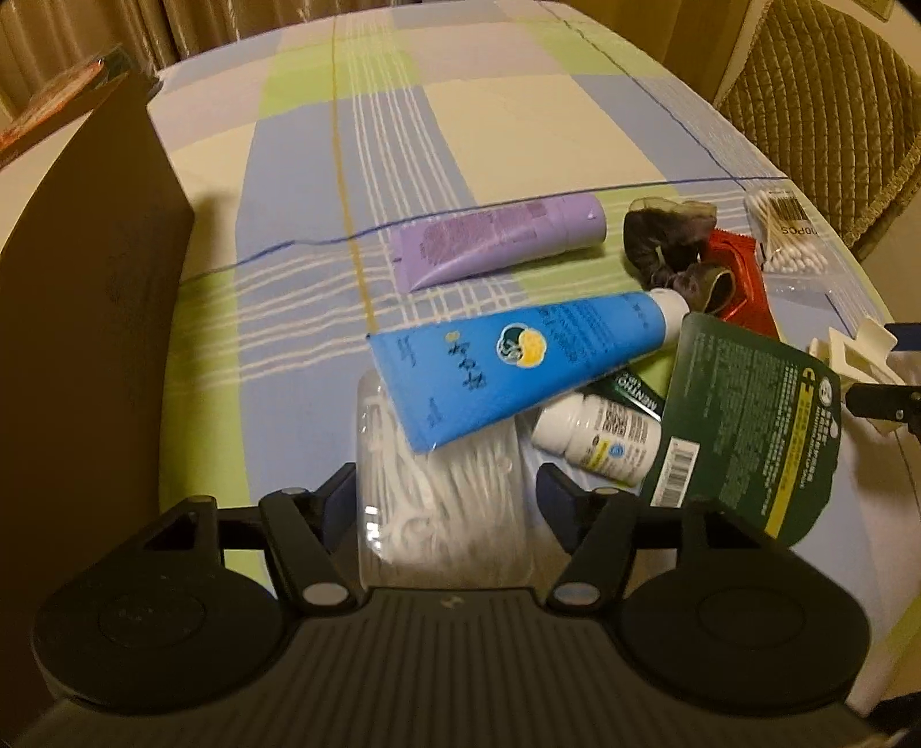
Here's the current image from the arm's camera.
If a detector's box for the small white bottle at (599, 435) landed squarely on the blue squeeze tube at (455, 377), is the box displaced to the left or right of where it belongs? left
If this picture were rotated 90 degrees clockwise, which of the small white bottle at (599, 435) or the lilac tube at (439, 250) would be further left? the small white bottle
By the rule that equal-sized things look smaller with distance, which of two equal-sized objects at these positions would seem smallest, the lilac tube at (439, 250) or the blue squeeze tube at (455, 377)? the lilac tube
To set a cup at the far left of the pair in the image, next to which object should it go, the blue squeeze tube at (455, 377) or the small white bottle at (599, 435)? the blue squeeze tube
